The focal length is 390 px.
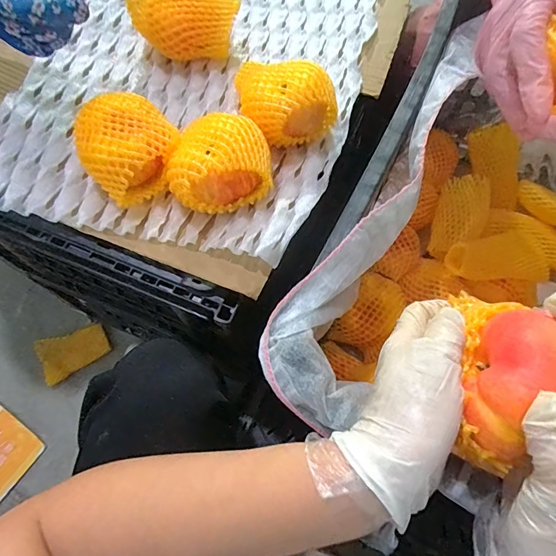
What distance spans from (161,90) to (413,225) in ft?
1.22

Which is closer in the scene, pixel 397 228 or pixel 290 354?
pixel 290 354

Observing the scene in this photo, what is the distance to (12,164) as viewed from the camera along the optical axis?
15.04 inches

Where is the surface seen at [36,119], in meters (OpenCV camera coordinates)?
(-0.255, -0.167, 0.415)

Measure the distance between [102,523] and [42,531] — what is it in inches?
1.41

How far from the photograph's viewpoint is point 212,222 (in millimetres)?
363

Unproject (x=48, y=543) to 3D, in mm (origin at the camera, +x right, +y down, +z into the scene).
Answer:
(-133, 154, 228)

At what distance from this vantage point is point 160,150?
34.4 cm

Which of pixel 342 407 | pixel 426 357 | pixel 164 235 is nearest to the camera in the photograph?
pixel 426 357

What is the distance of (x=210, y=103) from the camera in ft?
1.42

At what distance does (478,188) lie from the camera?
54.6 cm

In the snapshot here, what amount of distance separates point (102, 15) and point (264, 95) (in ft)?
0.96

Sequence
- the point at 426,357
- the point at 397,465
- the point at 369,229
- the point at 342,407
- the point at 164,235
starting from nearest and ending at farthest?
the point at 397,465 < the point at 426,357 < the point at 342,407 < the point at 369,229 < the point at 164,235

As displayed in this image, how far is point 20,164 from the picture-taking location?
0.38m

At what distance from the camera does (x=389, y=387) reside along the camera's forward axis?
212mm

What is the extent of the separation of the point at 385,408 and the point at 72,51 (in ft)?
1.71

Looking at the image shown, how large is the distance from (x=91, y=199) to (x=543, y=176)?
612mm

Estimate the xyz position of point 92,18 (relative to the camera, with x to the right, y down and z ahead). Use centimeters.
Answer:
(-23.0, -32.2, 48.6)

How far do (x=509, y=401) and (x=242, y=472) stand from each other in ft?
0.47

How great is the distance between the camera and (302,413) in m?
0.27

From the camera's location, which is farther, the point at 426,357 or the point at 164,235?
the point at 164,235

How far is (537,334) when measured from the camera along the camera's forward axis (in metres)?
0.20
